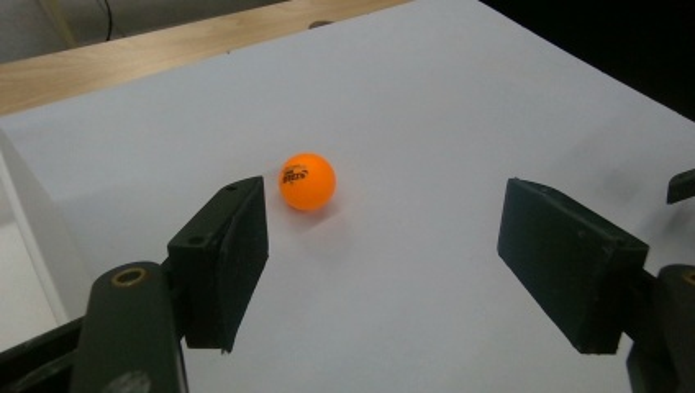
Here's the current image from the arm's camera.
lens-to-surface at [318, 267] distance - 23.6 cm
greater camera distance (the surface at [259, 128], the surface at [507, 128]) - the surface at [507, 128]
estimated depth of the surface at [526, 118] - 37.3 cm
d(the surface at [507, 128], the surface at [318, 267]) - 24.6 cm
